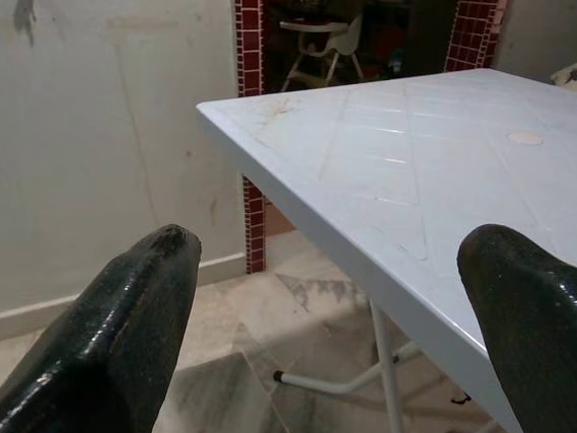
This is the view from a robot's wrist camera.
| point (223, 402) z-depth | 102.1 centimetres |
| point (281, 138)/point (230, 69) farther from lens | Point (230, 69) |
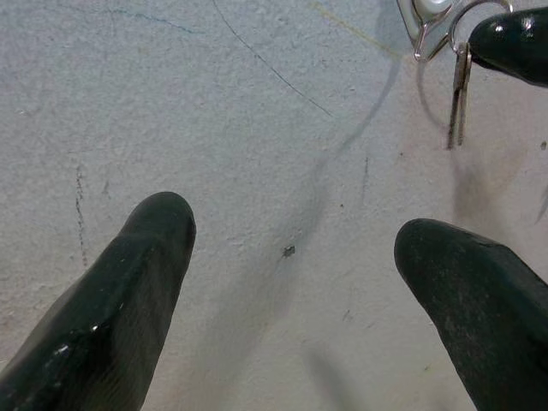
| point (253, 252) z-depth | 19.5 centimetres |
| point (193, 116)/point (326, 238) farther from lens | Point (326, 238) |
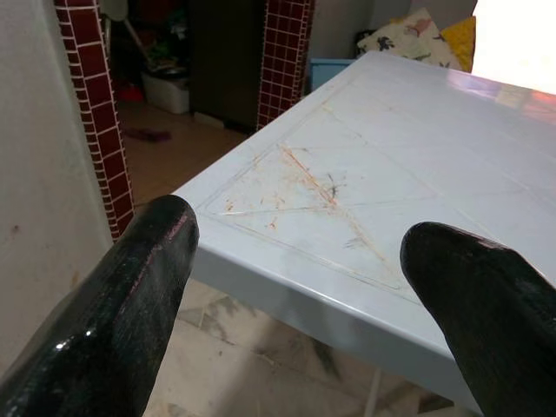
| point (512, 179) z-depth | 40.3 centimetres |
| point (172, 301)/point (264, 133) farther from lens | Point (264, 133) |
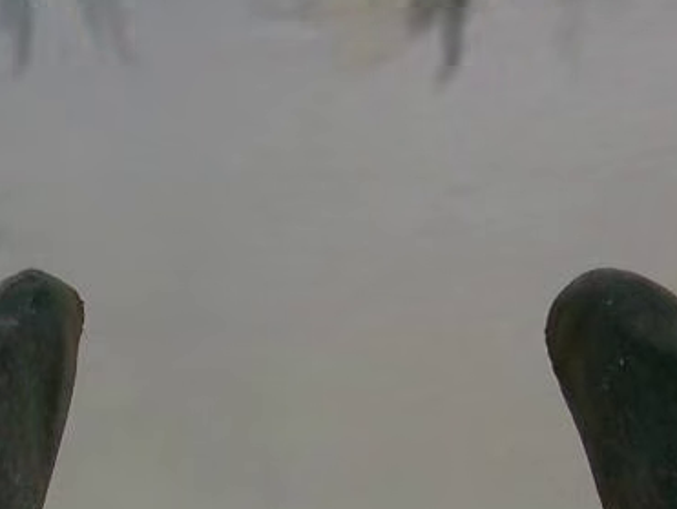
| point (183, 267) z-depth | 44.2 centimetres |
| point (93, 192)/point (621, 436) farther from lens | Point (93, 192) |
